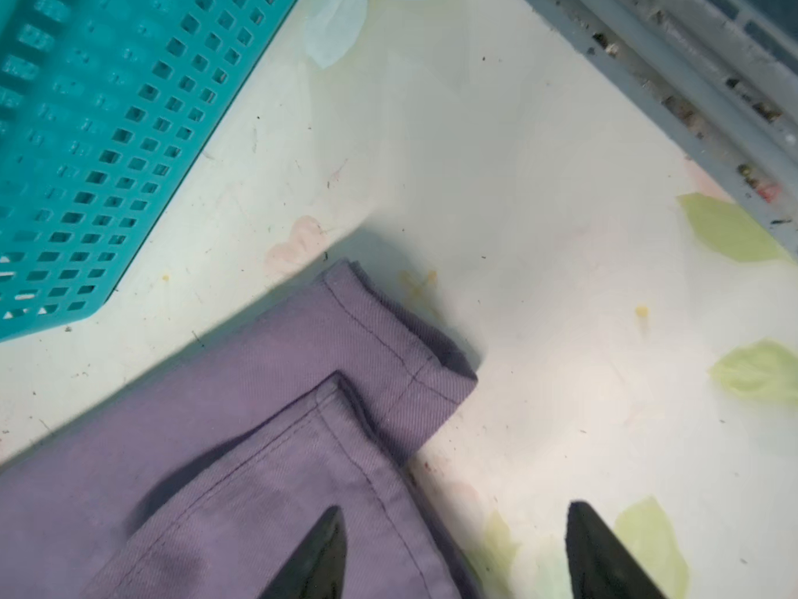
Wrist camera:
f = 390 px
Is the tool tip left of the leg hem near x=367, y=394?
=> no
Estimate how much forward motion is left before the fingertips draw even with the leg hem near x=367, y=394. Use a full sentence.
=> In the gripper's forward direction, the gap from the tips to the leg hem near x=367, y=394 measures 0.083 m.
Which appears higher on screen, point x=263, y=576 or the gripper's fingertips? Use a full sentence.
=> The gripper's fingertips are higher in the camera image.
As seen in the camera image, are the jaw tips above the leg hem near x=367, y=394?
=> No.
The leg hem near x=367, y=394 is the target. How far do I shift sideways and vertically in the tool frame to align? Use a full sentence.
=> It's 0.038 m to the left and 0.036 m down in the gripper's frame.
